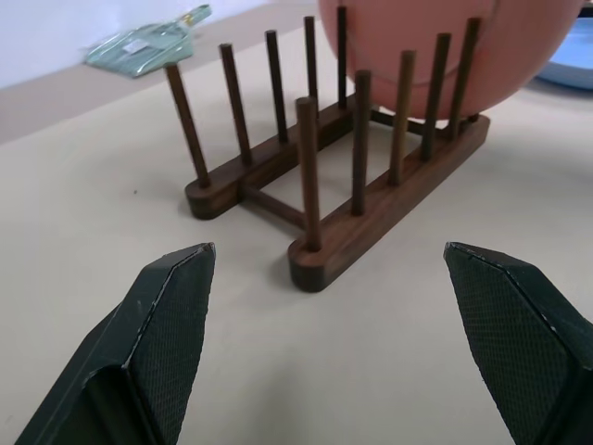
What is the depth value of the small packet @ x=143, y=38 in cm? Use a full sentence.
Seen from the camera, the small packet @ x=143, y=38 lies at a depth of 54.7 centimeters.
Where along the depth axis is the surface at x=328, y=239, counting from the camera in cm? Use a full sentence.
From where the picture was taken, the surface at x=328, y=239 is about 19.2 centimeters away.
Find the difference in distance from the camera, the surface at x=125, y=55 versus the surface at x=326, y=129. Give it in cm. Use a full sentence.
The surface at x=125, y=55 is more remote from the camera than the surface at x=326, y=129 by 22.1 centimeters.
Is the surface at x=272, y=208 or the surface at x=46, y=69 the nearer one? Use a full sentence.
Of the surface at x=272, y=208 and the surface at x=46, y=69, the one in front from the camera's view is the surface at x=272, y=208.
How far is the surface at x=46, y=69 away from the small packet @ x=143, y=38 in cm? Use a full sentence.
The direct distance between the surface at x=46, y=69 and the small packet @ x=143, y=38 works out to 14.5 centimeters.
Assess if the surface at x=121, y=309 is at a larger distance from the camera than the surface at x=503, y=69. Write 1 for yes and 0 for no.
0
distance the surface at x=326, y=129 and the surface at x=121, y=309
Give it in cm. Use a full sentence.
The segment joining the surface at x=326, y=129 and the surface at x=121, y=309 has a length of 25.8 centimeters.
